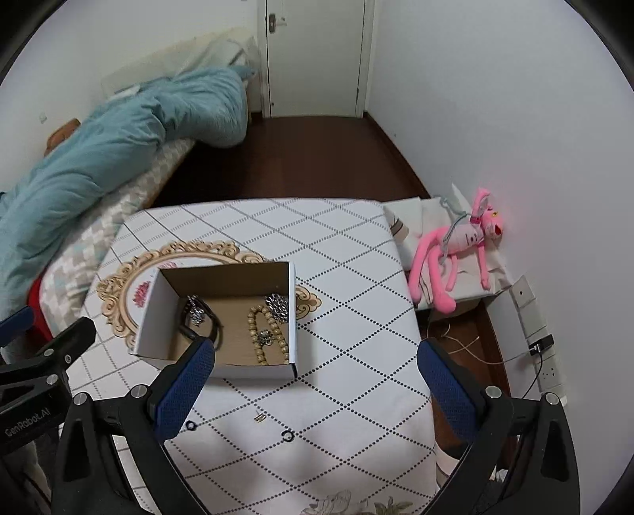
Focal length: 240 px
Please report the distance between the lens and the spot at pixel [292, 275]. -> 26.7cm.
Let me know the depth of the spot at pixel [128, 147]. -> 42.1cm.
Seen from the camera, which is farther off, the spot at pixel [457, 206] or the spot at pixel [204, 237]? -> The spot at pixel [457, 206].
Depth ordering question: the spot at pixel [191, 294] in front of the spot at pixel [379, 386] relative to the camera? -> No.
